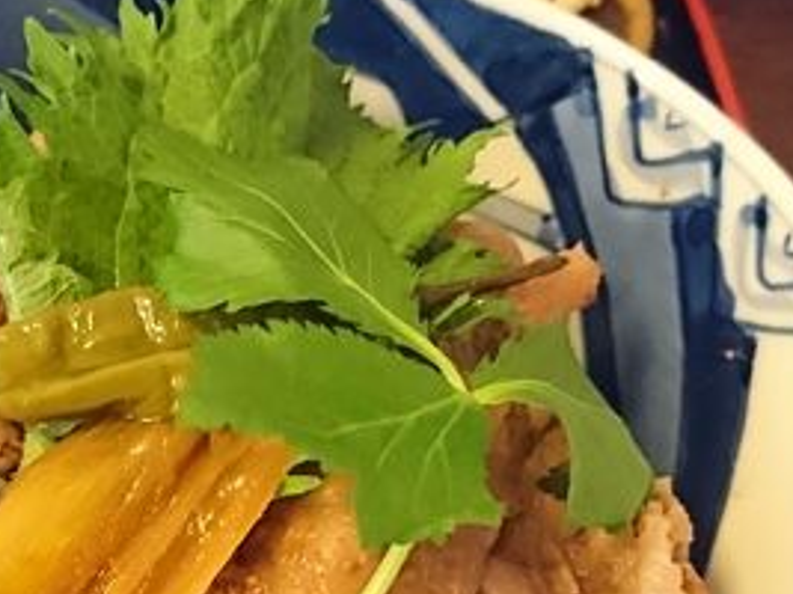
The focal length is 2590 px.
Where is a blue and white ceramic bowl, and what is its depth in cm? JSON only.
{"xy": [663, 340], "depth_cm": 32.6}
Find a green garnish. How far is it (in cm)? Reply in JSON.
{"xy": [280, 271], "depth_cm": 27.4}
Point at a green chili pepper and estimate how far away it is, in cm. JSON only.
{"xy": [87, 360], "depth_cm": 28.4}
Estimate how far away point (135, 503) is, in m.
0.28
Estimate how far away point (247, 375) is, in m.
0.27
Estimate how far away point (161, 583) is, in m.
0.28
